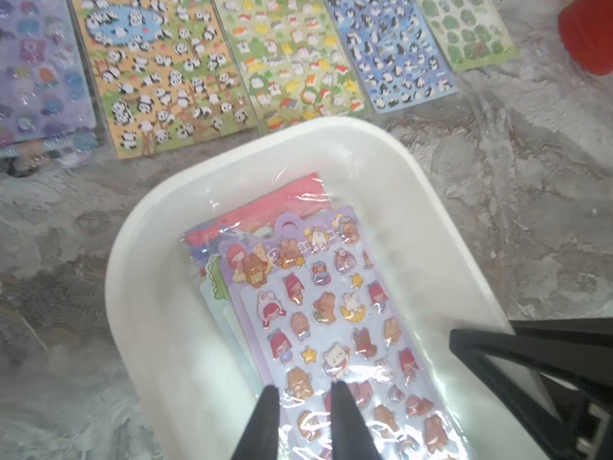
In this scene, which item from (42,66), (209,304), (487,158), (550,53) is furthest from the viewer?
(550,53)

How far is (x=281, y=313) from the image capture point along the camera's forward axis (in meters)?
0.175

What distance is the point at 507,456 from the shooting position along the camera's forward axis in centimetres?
16.8

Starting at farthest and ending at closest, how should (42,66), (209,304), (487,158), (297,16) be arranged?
(487,158) → (297,16) → (42,66) → (209,304)

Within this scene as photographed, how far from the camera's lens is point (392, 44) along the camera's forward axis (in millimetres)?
276

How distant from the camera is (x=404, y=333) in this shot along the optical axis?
186 mm

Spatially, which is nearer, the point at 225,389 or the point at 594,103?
the point at 225,389

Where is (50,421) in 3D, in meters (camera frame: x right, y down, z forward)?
(-0.137, 0.096, 0.162)

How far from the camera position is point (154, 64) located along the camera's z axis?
21.5 centimetres

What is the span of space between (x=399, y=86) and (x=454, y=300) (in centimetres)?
18.4

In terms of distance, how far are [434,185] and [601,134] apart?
0.762 feet

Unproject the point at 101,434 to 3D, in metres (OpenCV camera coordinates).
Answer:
(-0.112, 0.105, 0.166)

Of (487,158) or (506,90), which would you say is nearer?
(487,158)

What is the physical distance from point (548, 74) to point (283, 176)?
1.099ft

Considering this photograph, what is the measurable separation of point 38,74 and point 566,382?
344 millimetres

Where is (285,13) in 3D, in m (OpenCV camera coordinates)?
(-0.018, -0.171, 0.252)

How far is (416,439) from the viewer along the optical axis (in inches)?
7.08

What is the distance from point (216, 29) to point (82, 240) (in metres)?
0.173

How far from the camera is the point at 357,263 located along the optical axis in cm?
18.8

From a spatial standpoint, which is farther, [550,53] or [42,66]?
[550,53]

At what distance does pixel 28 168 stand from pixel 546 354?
295 millimetres

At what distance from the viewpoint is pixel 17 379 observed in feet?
0.531

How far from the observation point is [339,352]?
0.585 ft
